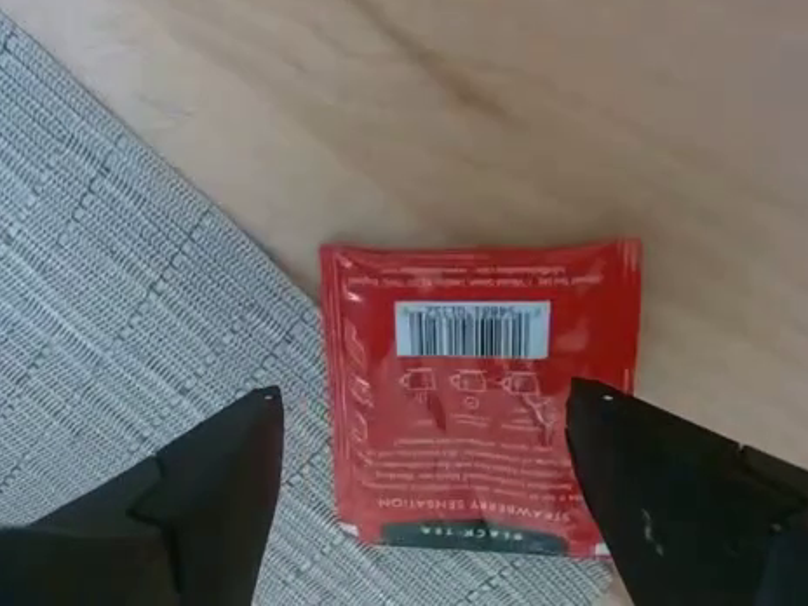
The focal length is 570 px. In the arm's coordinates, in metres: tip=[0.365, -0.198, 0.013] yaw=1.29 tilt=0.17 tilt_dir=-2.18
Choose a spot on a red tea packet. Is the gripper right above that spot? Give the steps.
Red tea packet: at (481, 397)
Spot straight below the gripper: (422, 378)
Error right in the image ≈ 0.012 m
Error up in the image ≈ -0.003 m
Image right, in the arm's axes = (cos(yaw), sin(yaw)) = (cos(1.29), sin(1.29)) = (0.277, 0.961)
Image up, in the arm's axes = (-sin(yaw), cos(yaw)) = (-0.961, 0.277)
Move = error right × image right + error up × image up = 0.012 × (0.277, 0.961) + (-0.003) × (-0.961, 0.277) = (0.006, 0.011) m
Goal = tip + move = (0.365, -0.198) + (0.006, 0.011) = (0.371, -0.187) m
Length of the move = √(0.006² + 0.011²) = 0.013 m
Lined up (within 0.02 m)? 0.013 < 0.02, so yes
